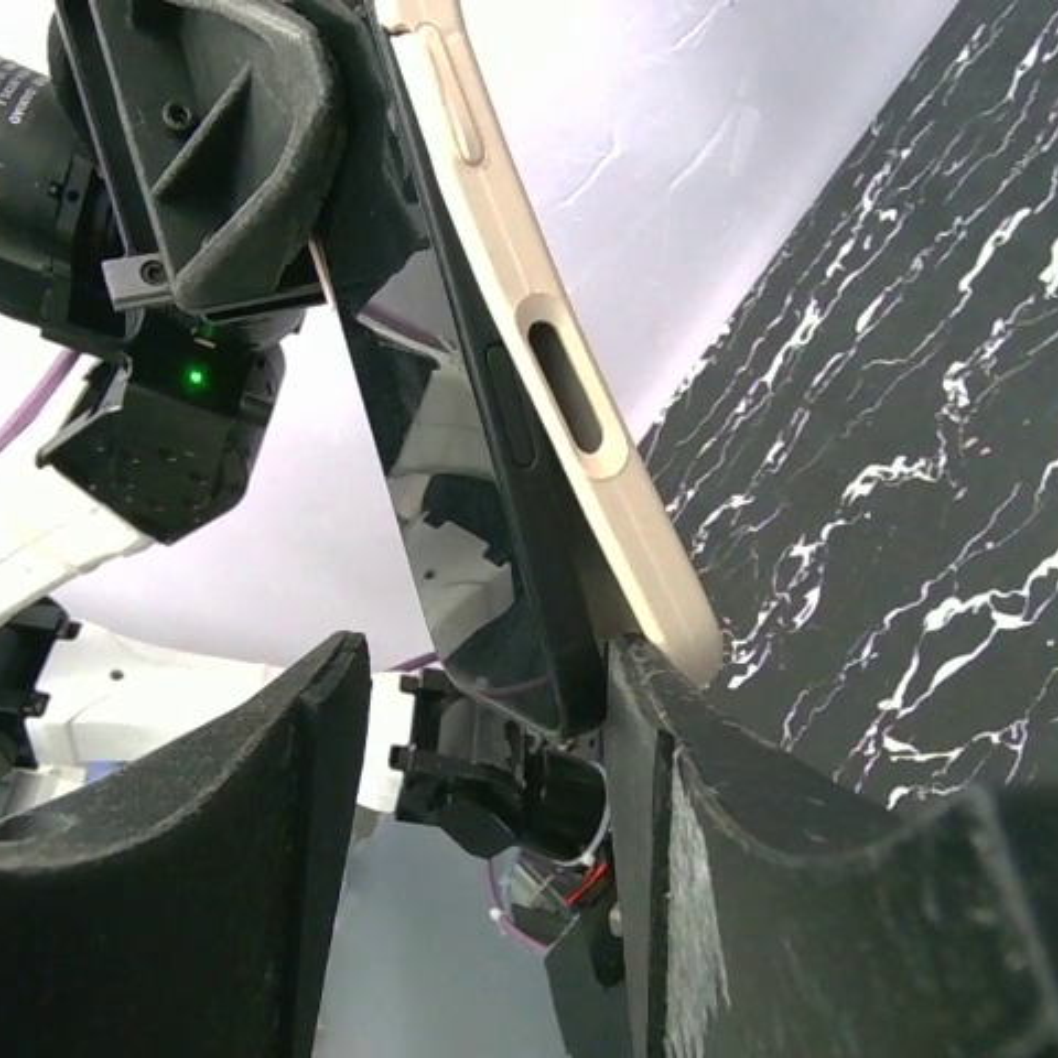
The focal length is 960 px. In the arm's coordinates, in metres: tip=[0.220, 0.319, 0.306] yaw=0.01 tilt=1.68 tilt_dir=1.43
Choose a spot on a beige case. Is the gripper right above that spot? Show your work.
Beige case: at (565, 419)
Spot straight below the gripper: (496, 659)
Error right in the picture ≈ 0.037 m
Error up in the picture ≈ 0.009 m
Picture right, in the arm's axes = (cos(yaw), sin(yaw)) = (cos(0.01), sin(0.01)) = (1.000, 0.010)
Picture up, in the arm's axes = (-sin(yaw), cos(yaw)) = (-0.010, 1.000)
Move = error right × picture right + error up × picture up = 0.037 × (1.000, 0.010) + 0.009 × (-0.010, 1.000) = (0.037, 0.009) m
Goal = tip + move = (0.220, 0.319) + (0.037, 0.009) = (0.257, 0.328) m
Length of the move = √(0.037² + 0.009²) = 0.038 m
Lined up (within 0.02 m)? 0.038 ≥ 0.02, so no
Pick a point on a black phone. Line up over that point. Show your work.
Black phone: at (466, 508)
Spot straight below the gripper: (496, 659)
Error right in the picture ≈ 0.013 m, after correcting for the viewing angle (in raw pixels, the point is left of the landing spot)
Error up in the picture ≈ 0.013 m
Picture right, in the arm's axes = (cos(yaw), sin(yaw)) = (cos(0.01), sin(0.01)) = (1.000, 0.010)
Picture up, in the arm's axes = (-sin(yaw), cos(yaw)) = (-0.010, 1.000)
Move = error right × picture right + error up × picture up = 0.013 × (1.000, 0.010) + 0.013 × (-0.010, 1.000) = (0.013, 0.013) m
Goal = tip + move = (0.220, 0.319) + (0.013, 0.013) = (0.233, 0.332) m
Length of the move = √(0.013² + 0.013²) = 0.018 m
Lined up before moving (within 0.02 m)? 0.018 < 0.02, so yes
